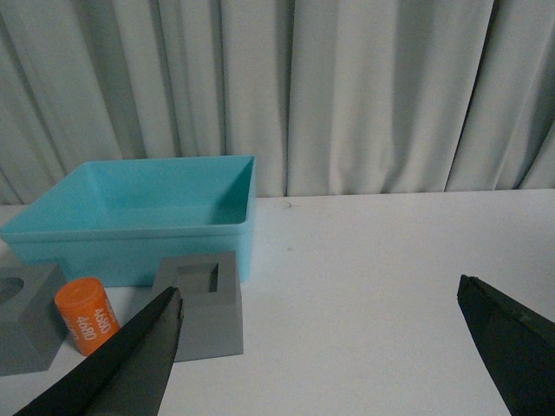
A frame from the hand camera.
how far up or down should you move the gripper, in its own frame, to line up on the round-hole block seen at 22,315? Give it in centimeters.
19.2 down
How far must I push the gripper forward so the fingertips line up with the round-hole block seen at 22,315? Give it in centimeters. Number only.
16.8
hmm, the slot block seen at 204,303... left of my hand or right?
left
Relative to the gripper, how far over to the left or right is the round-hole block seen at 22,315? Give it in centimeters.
26.5 to the left
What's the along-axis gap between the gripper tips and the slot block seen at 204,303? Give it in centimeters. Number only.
18.0
